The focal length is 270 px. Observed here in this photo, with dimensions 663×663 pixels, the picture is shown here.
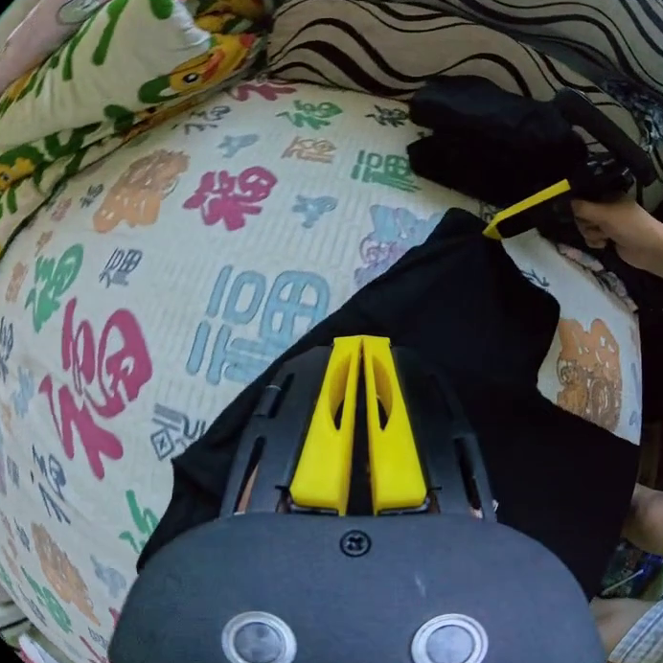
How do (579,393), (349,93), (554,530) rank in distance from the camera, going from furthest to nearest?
(349,93)
(579,393)
(554,530)

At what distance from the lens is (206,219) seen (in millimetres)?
335

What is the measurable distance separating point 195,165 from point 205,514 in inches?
19.39

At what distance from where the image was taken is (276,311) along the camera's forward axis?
29.5cm

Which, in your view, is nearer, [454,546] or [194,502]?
[454,546]

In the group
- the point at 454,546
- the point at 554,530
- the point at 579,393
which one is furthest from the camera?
the point at 579,393

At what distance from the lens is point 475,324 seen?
27.5 cm

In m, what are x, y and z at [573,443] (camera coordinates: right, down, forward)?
(0.309, 0.147, 0.238)

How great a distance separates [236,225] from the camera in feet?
1.09

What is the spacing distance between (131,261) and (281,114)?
1.227 ft

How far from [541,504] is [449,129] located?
50.6cm

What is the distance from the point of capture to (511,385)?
0.847 feet

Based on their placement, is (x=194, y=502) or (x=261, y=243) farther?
(x=261, y=243)

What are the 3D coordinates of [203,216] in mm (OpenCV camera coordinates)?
(-182, -159, 337)

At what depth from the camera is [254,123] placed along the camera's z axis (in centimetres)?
40.6

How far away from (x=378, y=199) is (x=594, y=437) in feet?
1.50

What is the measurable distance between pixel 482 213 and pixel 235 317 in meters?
0.38

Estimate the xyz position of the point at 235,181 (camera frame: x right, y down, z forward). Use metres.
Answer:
(-0.149, -0.222, 0.357)

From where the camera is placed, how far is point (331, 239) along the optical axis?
1.064 ft

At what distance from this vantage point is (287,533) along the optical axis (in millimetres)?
49

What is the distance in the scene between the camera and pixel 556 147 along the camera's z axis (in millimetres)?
222

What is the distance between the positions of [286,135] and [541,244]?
0.47 m
